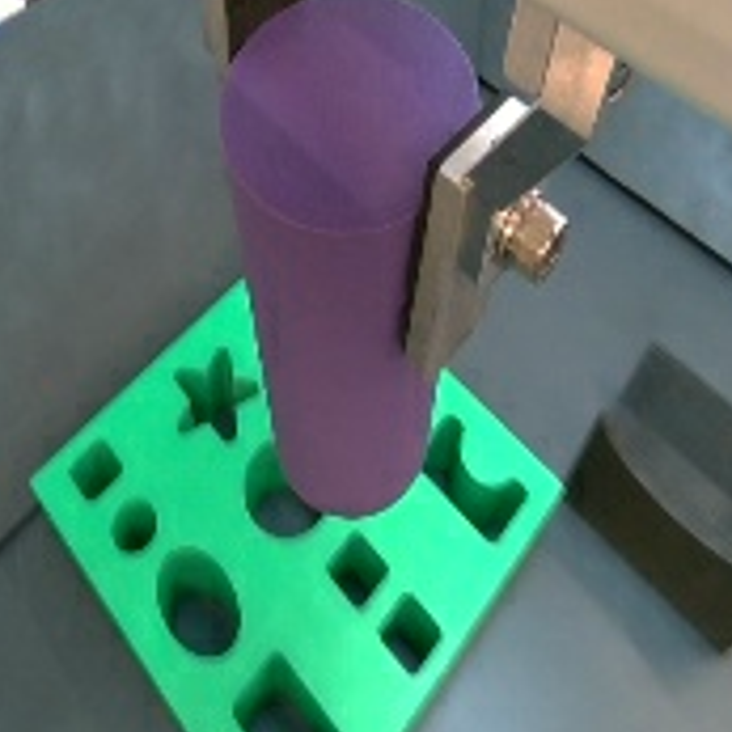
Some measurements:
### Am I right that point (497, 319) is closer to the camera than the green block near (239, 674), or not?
No

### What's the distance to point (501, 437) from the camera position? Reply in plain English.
Measured from the camera, point (501, 437) is 41.4 cm away.

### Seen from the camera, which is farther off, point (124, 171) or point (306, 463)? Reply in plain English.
In this photo, of point (124, 171) and point (306, 463), the more distant one is point (124, 171).

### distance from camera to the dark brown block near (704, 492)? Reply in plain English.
From the viewpoint of this photo, the dark brown block near (704, 492) is 46.5 cm away.

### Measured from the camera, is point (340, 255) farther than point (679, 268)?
No

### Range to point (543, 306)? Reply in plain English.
Point (543, 306) lies at roughly 53.2 cm from the camera.

